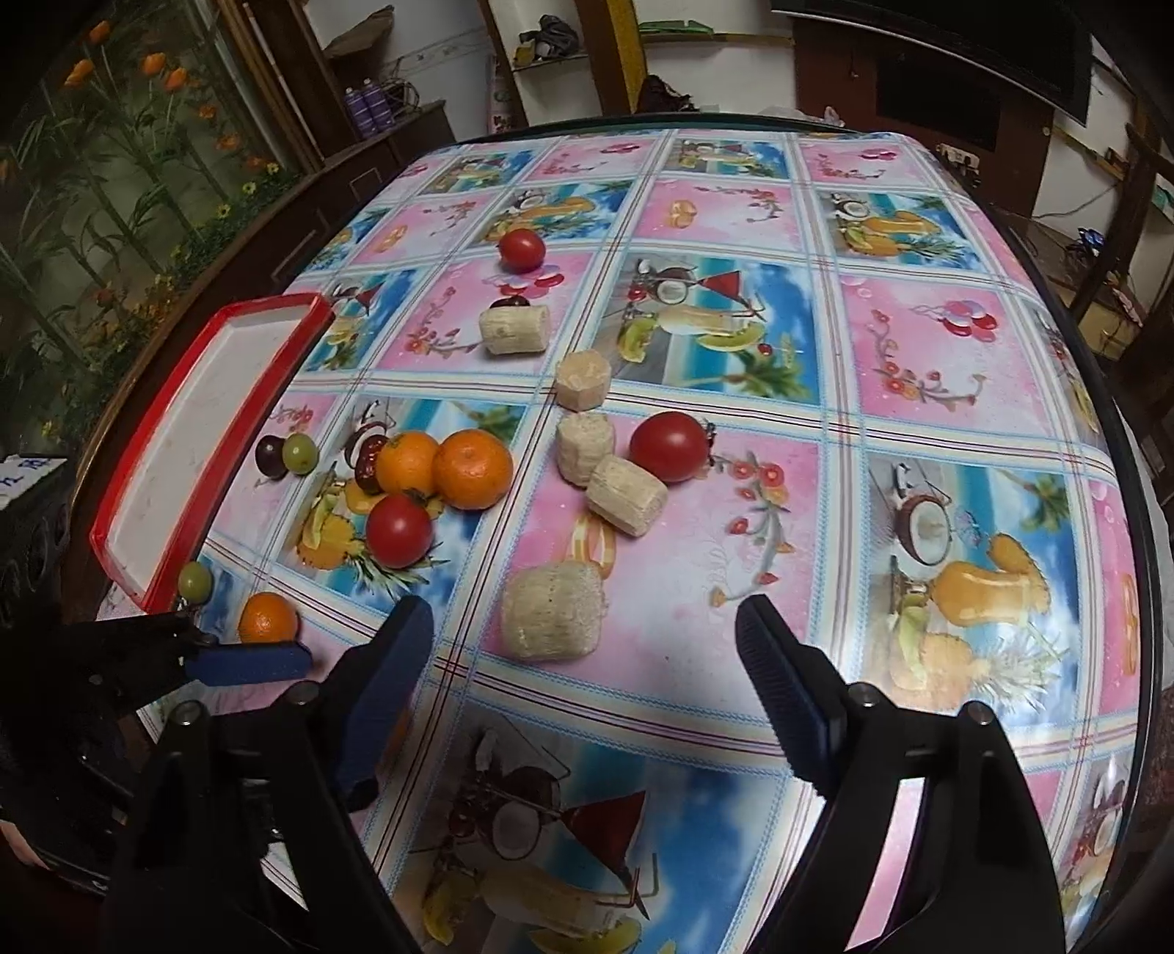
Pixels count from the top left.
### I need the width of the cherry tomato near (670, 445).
3.1 cm

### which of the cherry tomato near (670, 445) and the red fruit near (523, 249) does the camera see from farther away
the red fruit

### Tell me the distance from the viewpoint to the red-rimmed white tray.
30.8 cm

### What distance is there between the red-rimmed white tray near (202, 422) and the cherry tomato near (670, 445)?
41.3 cm

